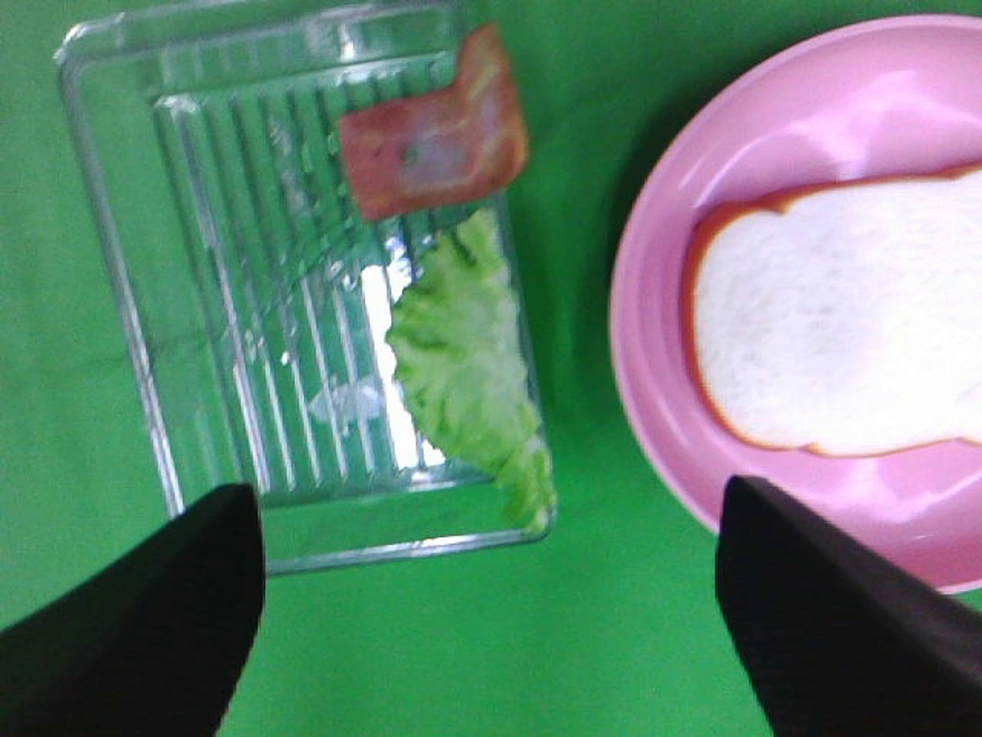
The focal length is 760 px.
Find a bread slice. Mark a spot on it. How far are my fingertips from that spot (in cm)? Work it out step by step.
Where the fingertips would meet: at (487, 534), depth: about 12.1 cm
Bread slice: at (833, 298), depth: about 26.8 cm
Forward = object depth - fingertip depth = 26.8 - 12.1 = 14.7 cm
Right of the fingertips: about 12.1 cm
Down from the fingertips: about -4.4 cm
Total distance = sqrt(forward^2 + right^2 + down^2) = sqrt(14.7^2 + 12.1^2 + (-4.4)^2) = 19.5 cm
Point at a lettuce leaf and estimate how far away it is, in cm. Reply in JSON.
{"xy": [462, 372], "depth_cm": 29.8}
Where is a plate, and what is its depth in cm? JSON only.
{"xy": [875, 99], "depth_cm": 27.3}
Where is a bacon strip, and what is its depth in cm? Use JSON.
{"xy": [445, 146], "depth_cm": 28.3}
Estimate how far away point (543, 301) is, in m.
0.297
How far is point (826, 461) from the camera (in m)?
0.295
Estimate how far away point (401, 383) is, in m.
0.301
